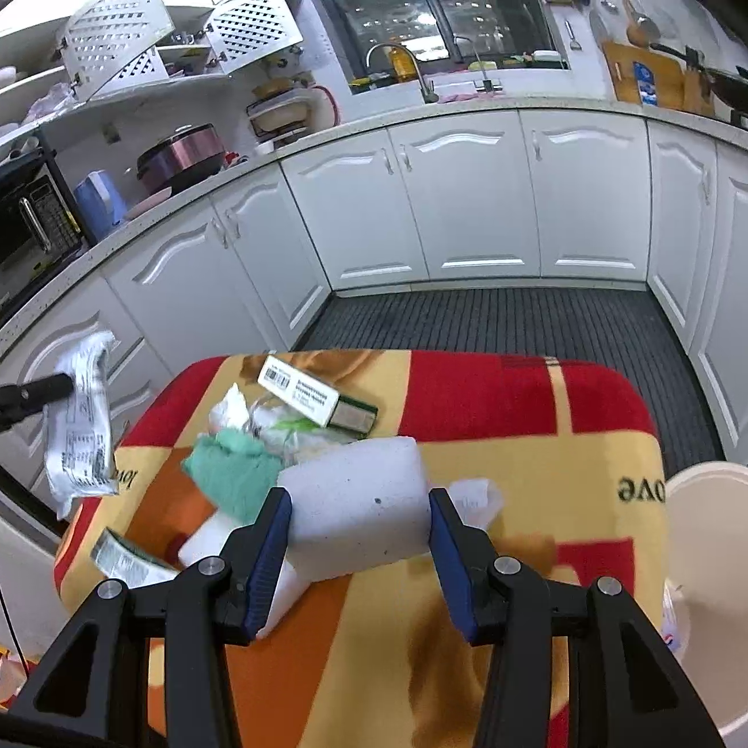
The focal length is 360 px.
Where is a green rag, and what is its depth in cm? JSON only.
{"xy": [231, 466], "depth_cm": 22.2}
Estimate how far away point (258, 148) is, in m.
1.243
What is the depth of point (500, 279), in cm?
125.3
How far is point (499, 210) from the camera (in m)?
1.041
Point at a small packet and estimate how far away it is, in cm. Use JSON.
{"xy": [77, 455], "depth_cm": 18.1}
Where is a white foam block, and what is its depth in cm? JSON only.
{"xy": [359, 499], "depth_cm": 10.4}
